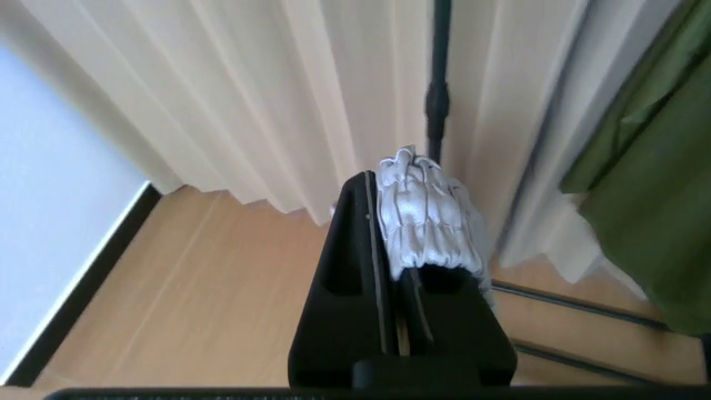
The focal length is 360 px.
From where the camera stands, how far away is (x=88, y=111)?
1.15 metres

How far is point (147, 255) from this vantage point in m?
1.59

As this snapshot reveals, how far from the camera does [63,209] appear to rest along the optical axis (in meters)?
1.33

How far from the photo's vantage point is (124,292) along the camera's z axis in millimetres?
1513

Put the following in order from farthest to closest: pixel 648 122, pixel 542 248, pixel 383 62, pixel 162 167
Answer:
pixel 162 167 → pixel 542 248 → pixel 383 62 → pixel 648 122

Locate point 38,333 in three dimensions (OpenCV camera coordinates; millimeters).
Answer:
(-1153, 491, 1369)

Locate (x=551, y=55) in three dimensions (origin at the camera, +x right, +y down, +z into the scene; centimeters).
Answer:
(31.4, -22.7, 55.2)

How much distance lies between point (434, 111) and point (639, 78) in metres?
0.34

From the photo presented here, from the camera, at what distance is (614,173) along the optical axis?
66.3 cm

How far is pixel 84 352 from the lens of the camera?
4.602 ft

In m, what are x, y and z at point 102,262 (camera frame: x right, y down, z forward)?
(-1.026, 0.252, 1.531)

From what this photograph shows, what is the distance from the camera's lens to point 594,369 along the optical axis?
1006mm

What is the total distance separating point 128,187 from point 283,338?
3.103 ft

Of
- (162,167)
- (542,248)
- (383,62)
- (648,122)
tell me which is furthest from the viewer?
(162,167)

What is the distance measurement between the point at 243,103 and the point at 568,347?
1181mm

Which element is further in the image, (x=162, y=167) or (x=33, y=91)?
(x=162, y=167)

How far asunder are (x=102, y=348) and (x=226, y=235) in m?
0.61

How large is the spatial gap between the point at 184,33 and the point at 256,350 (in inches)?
39.59

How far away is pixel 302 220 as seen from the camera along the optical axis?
152.7 centimetres

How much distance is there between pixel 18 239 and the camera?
122.4 cm

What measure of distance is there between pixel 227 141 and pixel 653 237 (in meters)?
1.16

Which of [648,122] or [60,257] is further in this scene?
[60,257]

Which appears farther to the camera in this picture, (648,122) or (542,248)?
(542,248)
